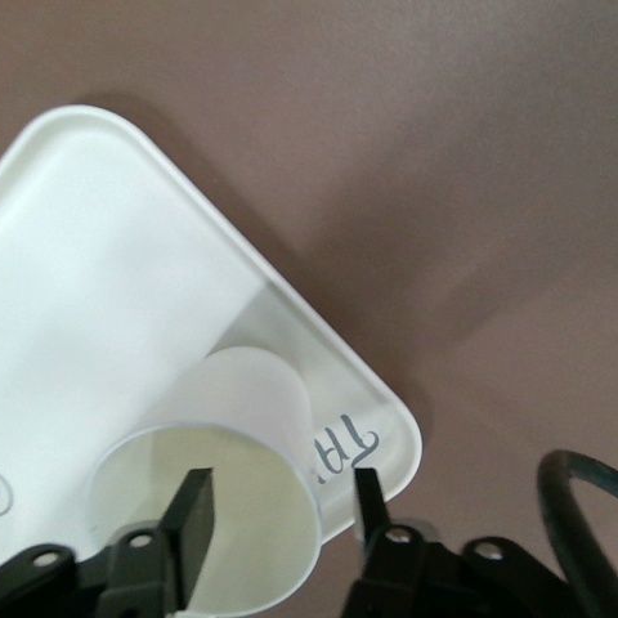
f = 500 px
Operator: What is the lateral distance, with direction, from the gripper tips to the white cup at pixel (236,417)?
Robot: Left 0.5in.
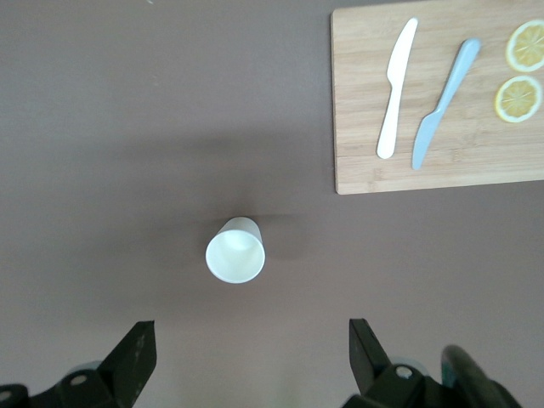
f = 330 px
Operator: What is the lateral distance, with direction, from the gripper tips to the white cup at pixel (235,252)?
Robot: Left 1.7in.
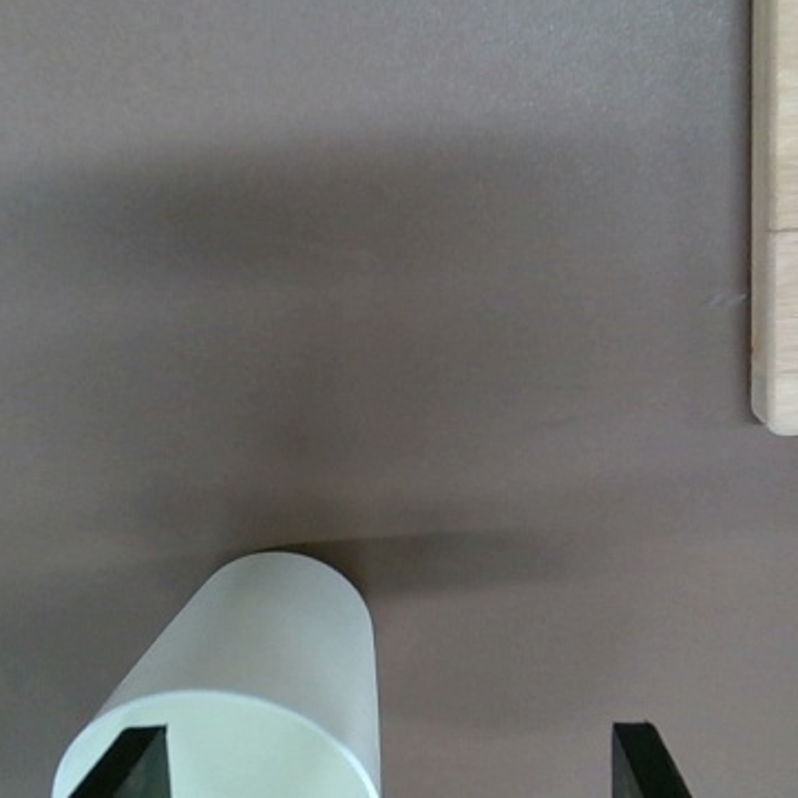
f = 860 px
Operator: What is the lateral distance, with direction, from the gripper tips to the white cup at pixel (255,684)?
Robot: Left 1.2in.
